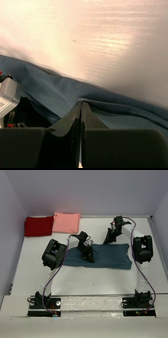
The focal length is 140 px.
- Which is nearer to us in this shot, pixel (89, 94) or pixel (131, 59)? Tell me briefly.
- Pixel (131, 59) is nearer.
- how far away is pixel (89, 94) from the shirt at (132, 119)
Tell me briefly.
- Estimated: 4.8 centimetres.
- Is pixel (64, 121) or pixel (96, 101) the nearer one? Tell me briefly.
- Should be pixel (64, 121).
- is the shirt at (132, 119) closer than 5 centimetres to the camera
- No
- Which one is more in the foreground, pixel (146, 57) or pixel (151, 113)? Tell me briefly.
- That would be pixel (146, 57).
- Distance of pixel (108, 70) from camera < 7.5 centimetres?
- No
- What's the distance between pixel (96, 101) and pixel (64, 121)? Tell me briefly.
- Somewhere around 5.4 centimetres.
